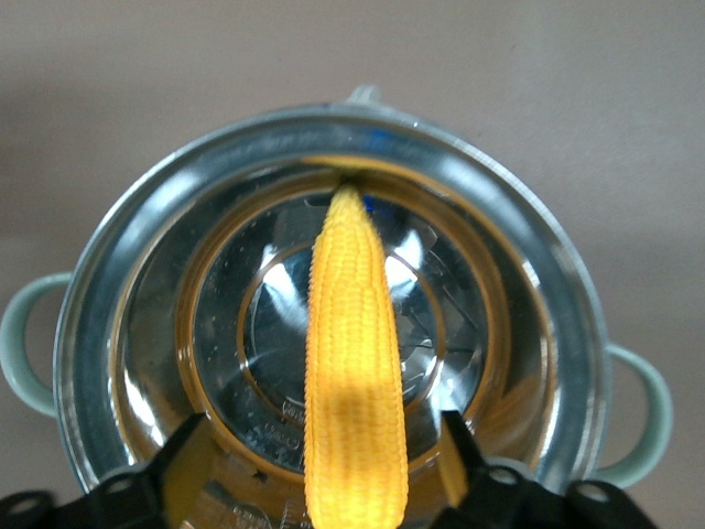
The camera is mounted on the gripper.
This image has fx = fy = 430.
### How far away does the corn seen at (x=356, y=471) sit from the point where this was shot?
16.5 centimetres

### I'm trying to aim at the pot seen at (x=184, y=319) — tell me the sideways and up/down shift.
left 8.4 centimetres, up 2.2 centimetres

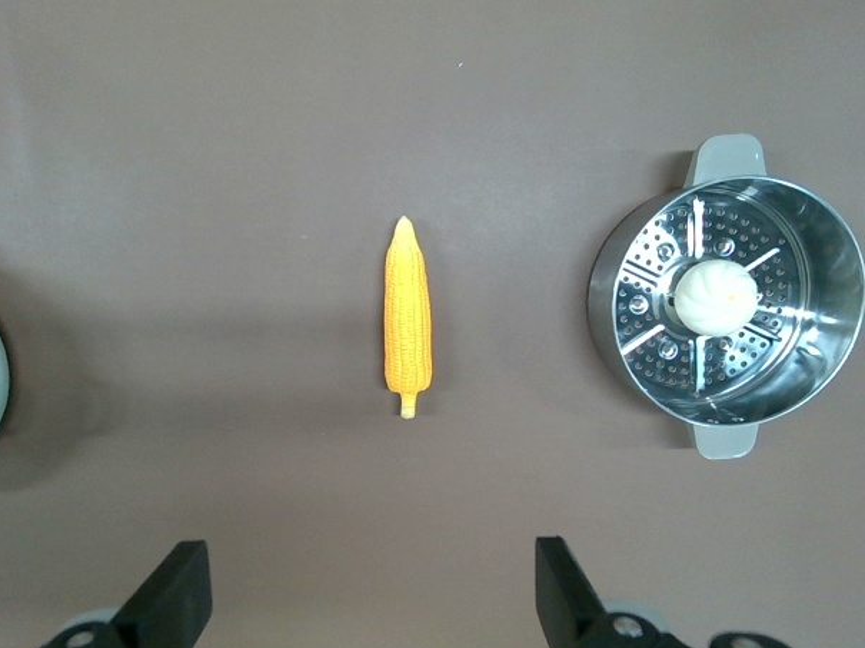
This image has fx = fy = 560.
### How far away does the corn sit from the point where this was shot?
54.5 centimetres

### I'm trying to aim at the corn — tell me the sideways and up/down shift.
right 1.3 centimetres, up 3.5 centimetres

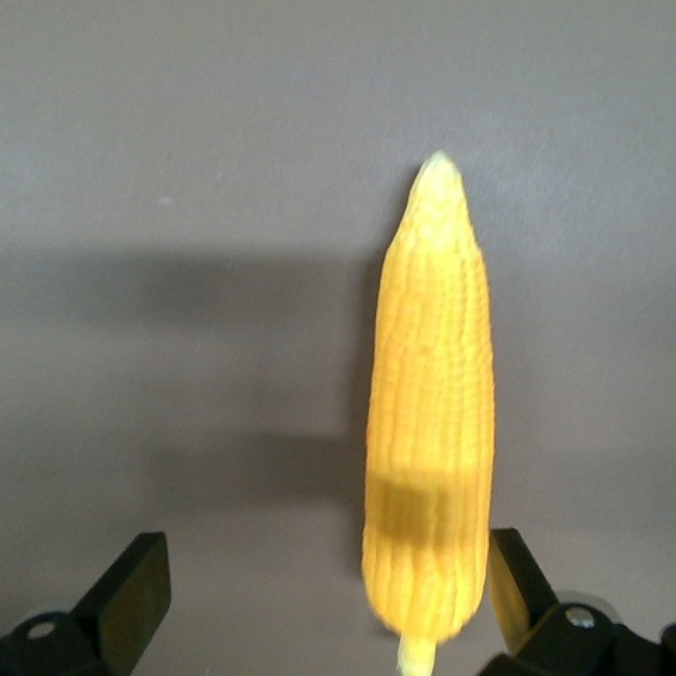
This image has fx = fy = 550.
### How far away does the corn sit from the point where this was shot?
18.2 centimetres

### I'm trying to aim at the corn — tell me the sideways and up/down shift.
right 3.2 centimetres, up 2.9 centimetres

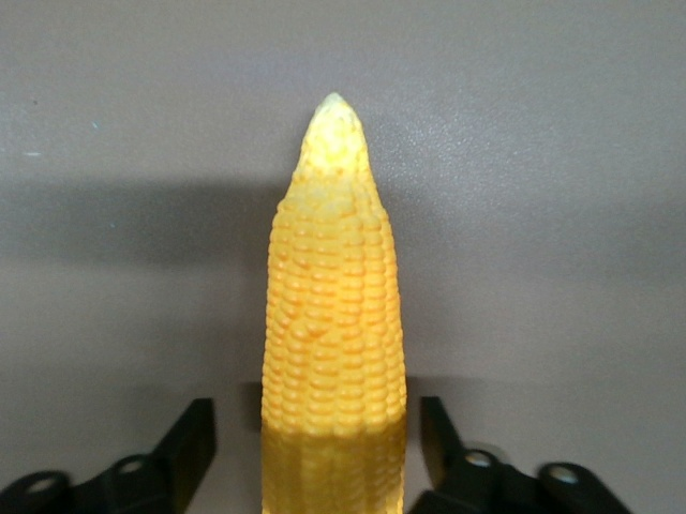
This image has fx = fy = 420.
### How far away does the corn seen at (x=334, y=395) sit from the point where this was shot?
11.9 centimetres

### I'm trying to aim at the corn — tell me the sideways and up/down shift.
right 0.7 centimetres, up 2.5 centimetres

